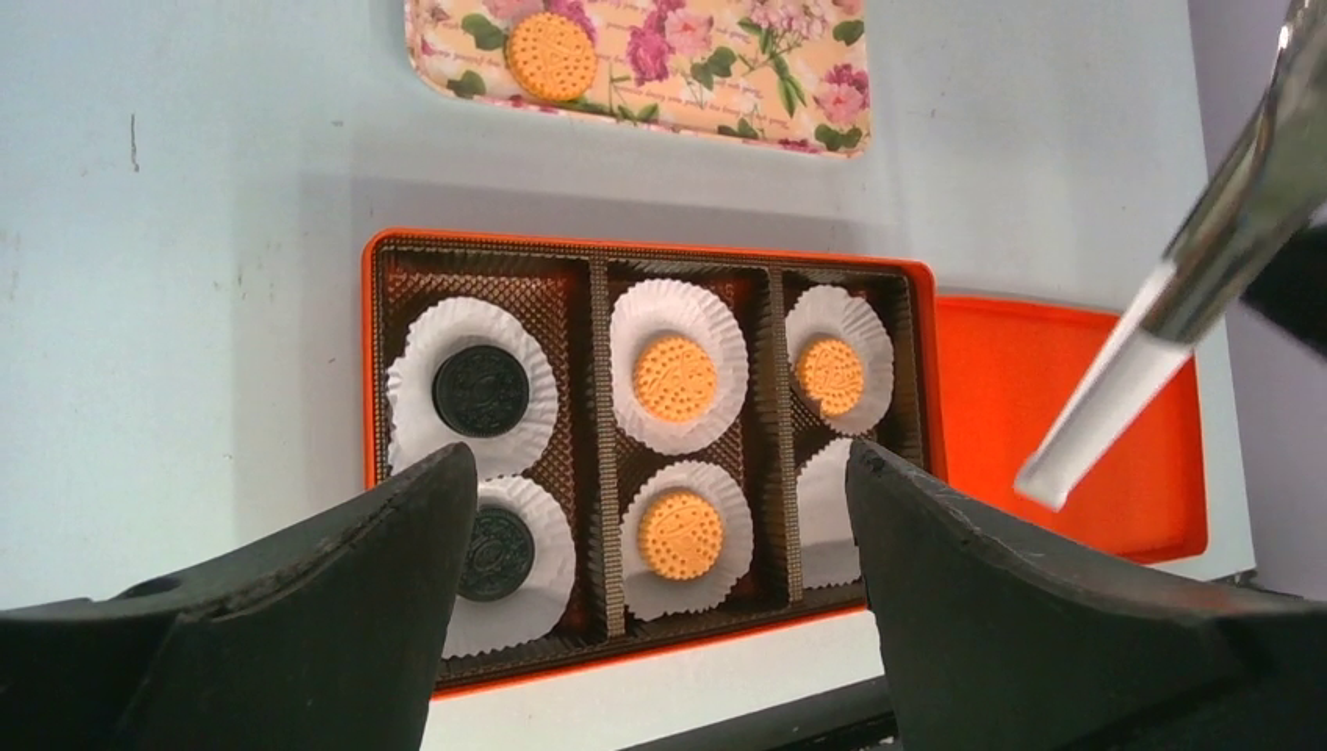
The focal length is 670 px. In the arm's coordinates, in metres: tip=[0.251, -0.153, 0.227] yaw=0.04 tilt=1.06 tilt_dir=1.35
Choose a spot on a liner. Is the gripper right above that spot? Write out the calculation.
Liner: pixel (656, 595)
Going straight down, the gripper lands at: (486, 459)
Offset right in the picture ≈ 0.089 m
Offset up in the picture ≈ -0.073 m
Picture right, in the arm's axes = (cos(yaw), sin(yaw)) = (cos(0.04), sin(0.04)) = (0.999, 0.040)
Picture up, in the arm's axes = (-sin(yaw), cos(yaw)) = (-0.040, 0.999)
Move = offset right * picture right + offset up * picture up = 0.089 * (0.999, 0.040) + (-0.073) * (-0.040, 0.999) = (0.092, -0.069) m
Target = tip + move = (0.251, -0.153) + (0.092, -0.069) = (0.343, -0.222) m
Length of the move = sqrt(0.092^2 + (-0.069)^2) = 0.115 m
Lined up (within 0.02 m)? 0.115 >= 0.02, so no
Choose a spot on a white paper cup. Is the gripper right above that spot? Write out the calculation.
White paper cup: pixel (831, 313)
Going straight down, the gripper lands at: (486, 459)
Offset right in the picture ≈ 0.209 m
Offset up in the picture ≈ 0.091 m
Picture right, in the arm's axes = (cos(yaw), sin(yaw)) = (cos(0.04), sin(0.04)) = (0.999, 0.040)
Picture up, in the arm's axes = (-sin(yaw), cos(yaw)) = (-0.040, 0.999)
Move = offset right * picture right + offset up * picture up = 0.209 * (0.999, 0.040) + 0.091 * (-0.040, 0.999) = (0.205, 0.099) m
Target = tip + move = (0.251, -0.153) + (0.205, 0.099) = (0.456, -0.054) m
Length of the move = sqrt(0.205^2 + 0.099^2) = 0.228 m
Lined up (within 0.02 m)? 0.228 >= 0.02, so no
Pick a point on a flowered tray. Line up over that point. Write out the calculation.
Flowered tray: pixel (725, 69)
Going straight down, the gripper lands at: (486, 459)
Offset right in the picture ≈ 0.140 m
Offset up in the picture ≈ 0.246 m
Picture right, in the arm's axes = (cos(yaw), sin(yaw)) = (cos(0.04), sin(0.04)) = (0.999, 0.040)
Picture up, in the arm's axes = (-sin(yaw), cos(yaw)) = (-0.040, 0.999)
Move = offset right * picture right + offset up * picture up = 0.140 * (0.999, 0.040) + 0.246 * (-0.040, 0.999) = (0.130, 0.251) m
Target = tip + move = (0.251, -0.153) + (0.130, 0.251) = (0.381, 0.098) m
Length of the move = sqrt(0.130^2 + 0.251^2) = 0.283 m
Lined up before moving (within 0.02 m)? 0.283 >= 0.02, so no
